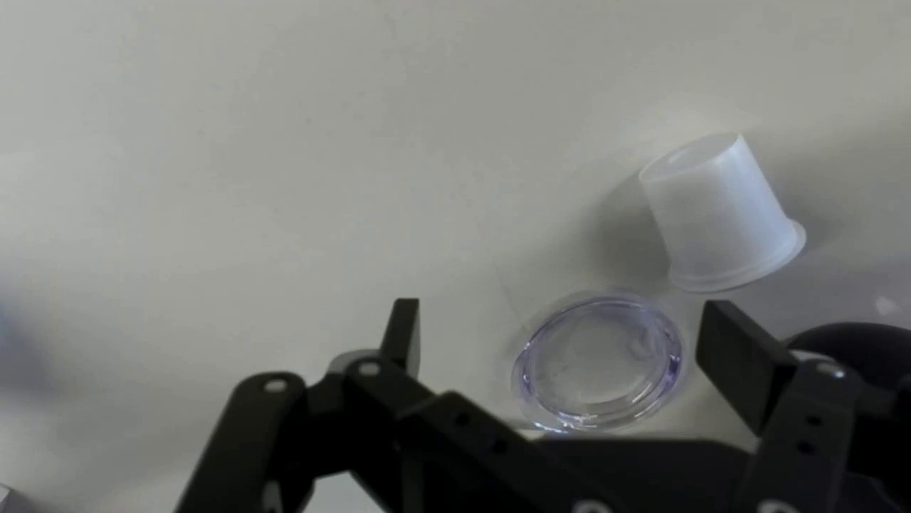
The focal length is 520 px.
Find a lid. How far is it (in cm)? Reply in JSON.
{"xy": [599, 361], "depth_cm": 25.8}
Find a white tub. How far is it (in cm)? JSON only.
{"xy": [719, 214], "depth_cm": 18.2}
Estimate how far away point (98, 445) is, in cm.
28.5
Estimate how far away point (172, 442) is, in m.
0.28
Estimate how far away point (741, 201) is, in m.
0.18
